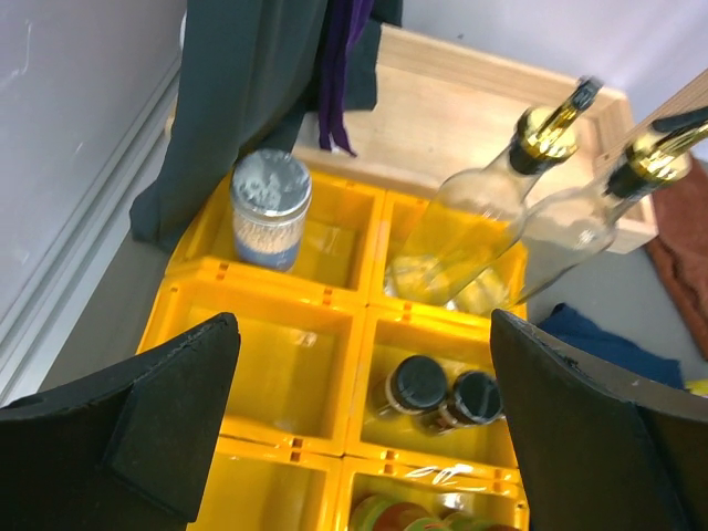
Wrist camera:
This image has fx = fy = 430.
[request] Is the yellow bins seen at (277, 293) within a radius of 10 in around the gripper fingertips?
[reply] Yes
